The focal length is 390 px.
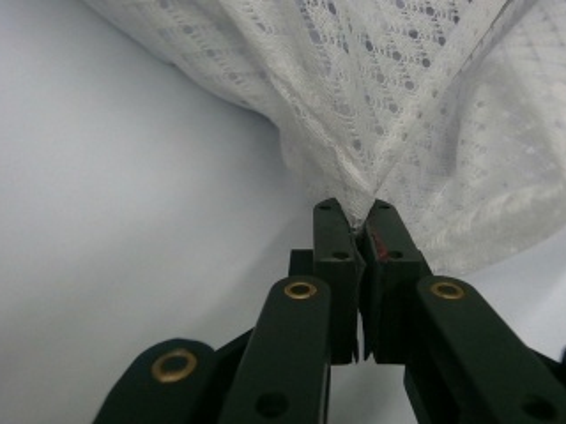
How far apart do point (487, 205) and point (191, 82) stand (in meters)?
0.112

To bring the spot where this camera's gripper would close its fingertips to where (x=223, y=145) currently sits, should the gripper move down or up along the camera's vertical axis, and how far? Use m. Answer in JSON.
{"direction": "up", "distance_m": 0.031}

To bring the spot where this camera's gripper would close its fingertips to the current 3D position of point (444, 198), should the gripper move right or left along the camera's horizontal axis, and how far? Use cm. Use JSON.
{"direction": "right", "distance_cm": 2.9}

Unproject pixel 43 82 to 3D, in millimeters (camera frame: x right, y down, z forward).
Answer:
(-85, -46, 143)

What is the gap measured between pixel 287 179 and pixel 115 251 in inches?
2.33

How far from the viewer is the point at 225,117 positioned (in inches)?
5.60

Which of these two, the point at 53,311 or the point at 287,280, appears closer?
the point at 287,280

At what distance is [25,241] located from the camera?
0.123m

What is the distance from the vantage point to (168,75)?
0.148 metres

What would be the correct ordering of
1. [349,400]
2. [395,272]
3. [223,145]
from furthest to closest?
[223,145] → [349,400] → [395,272]

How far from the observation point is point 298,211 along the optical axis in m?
0.126

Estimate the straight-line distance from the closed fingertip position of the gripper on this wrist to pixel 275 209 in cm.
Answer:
2.8

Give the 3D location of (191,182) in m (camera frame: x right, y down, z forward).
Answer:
(-0.030, -0.010, 0.132)

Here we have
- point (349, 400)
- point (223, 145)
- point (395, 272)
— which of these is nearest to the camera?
point (395, 272)

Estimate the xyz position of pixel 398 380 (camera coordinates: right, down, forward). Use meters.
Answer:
(0.035, 0.050, 0.112)

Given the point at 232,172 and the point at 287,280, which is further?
the point at 232,172

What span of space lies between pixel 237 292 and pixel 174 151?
54 millimetres

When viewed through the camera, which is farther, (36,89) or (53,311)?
(36,89)

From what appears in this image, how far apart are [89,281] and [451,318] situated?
0.104 metres

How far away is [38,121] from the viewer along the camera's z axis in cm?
13.8

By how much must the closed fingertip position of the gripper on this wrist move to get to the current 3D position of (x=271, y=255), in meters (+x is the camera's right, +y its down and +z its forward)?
(-0.022, 0.006, 0.011)

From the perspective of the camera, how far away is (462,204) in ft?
0.356

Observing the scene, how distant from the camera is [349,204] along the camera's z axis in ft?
0.320

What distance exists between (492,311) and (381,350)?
2.4cm

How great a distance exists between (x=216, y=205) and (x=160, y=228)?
1.9cm

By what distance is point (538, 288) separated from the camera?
0.123 meters

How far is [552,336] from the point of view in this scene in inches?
4.60
